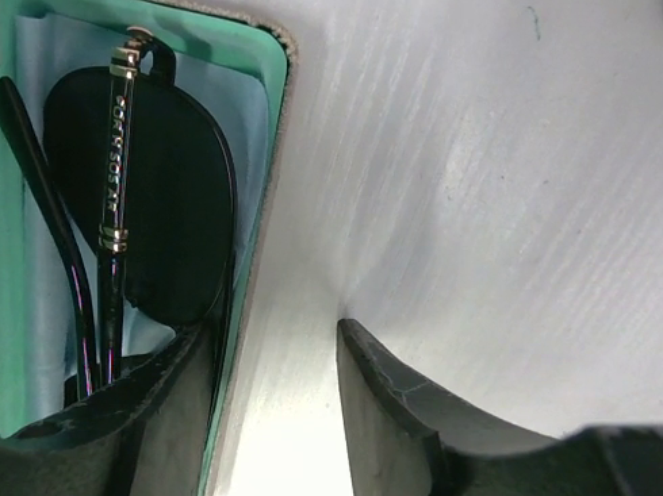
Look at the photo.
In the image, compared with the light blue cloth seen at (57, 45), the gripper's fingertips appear lower.
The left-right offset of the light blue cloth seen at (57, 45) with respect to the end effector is 0.05 m left.
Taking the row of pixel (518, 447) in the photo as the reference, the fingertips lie above it.
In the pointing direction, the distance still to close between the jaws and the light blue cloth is 0.03 m.
